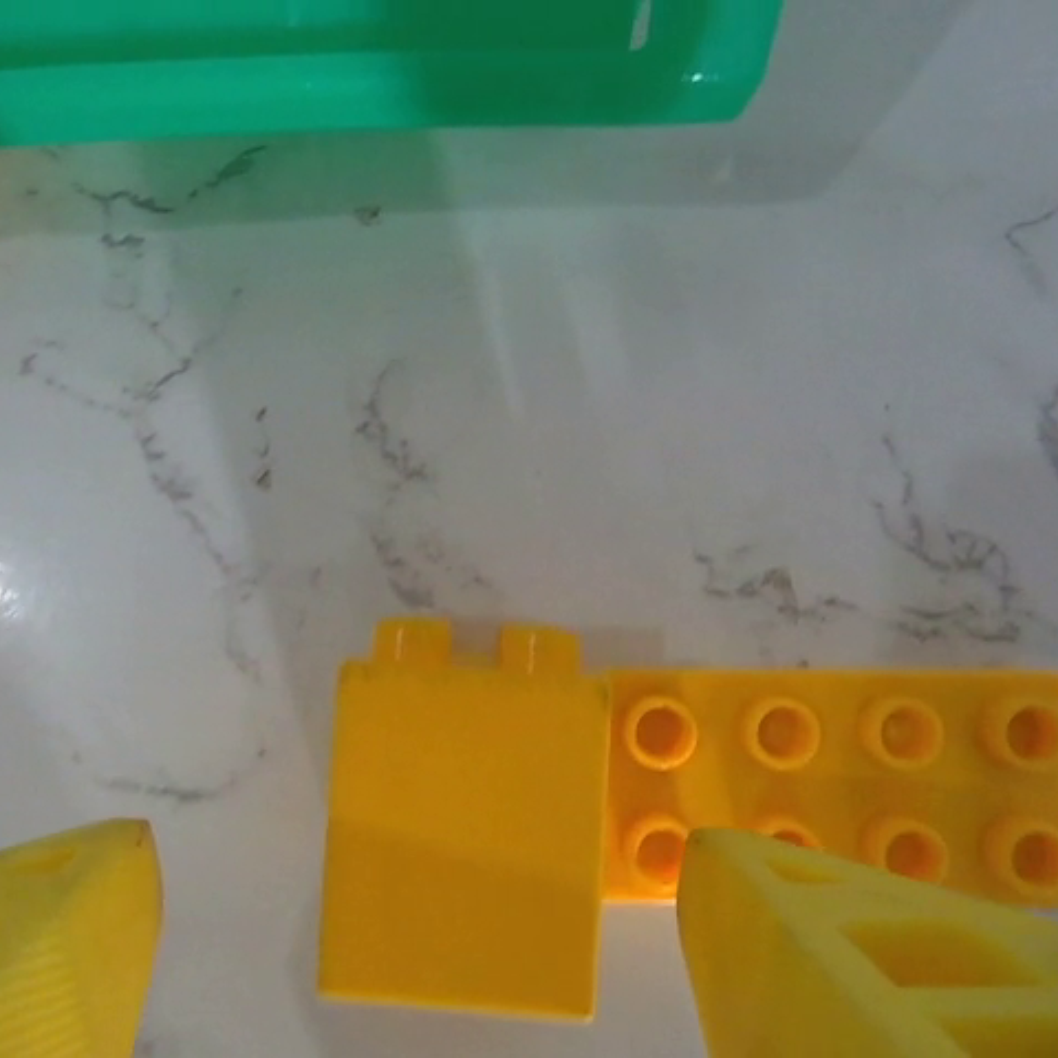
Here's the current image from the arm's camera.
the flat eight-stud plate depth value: 11.6 centimetres
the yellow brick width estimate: 3.1 centimetres
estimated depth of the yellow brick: 9.8 centimetres
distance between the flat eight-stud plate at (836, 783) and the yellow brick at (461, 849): 5.4 centimetres
